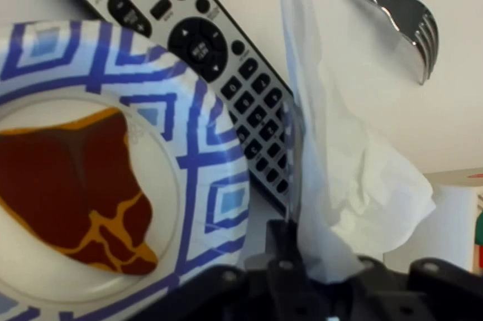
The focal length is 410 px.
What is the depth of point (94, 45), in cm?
17.0
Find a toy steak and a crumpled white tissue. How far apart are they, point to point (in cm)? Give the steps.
Toy steak: at (67, 185), depth ~ 19.3 cm
Crumpled white tissue: at (357, 196), depth ~ 15.3 cm
Difference across the image ~ 12.3 cm
Depth difference = 19.3 - 15.3 = 4.0 cm
Straight-line distance = sqrt(difference across the image**2 + depth difference**2) = sqrt(12.3**2 + 4.0**2) = 12.9 cm
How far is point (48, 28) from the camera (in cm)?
16.2
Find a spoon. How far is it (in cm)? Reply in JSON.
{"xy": [294, 167], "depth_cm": 15.4}
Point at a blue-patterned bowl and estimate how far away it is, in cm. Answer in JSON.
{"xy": [213, 211], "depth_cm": 20.8}
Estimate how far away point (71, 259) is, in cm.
20.0
